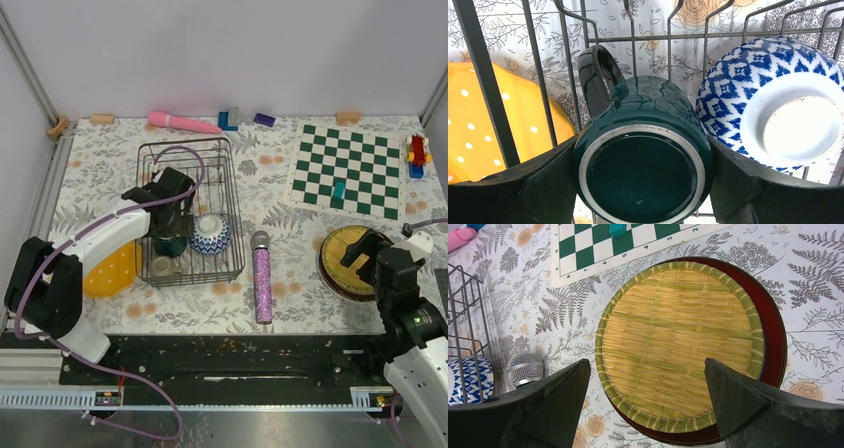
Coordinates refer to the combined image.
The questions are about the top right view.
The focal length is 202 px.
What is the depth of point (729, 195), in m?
0.096
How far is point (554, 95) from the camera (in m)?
0.215
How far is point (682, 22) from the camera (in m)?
0.183
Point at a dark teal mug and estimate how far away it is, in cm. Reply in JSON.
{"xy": [644, 140], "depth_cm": 9.8}
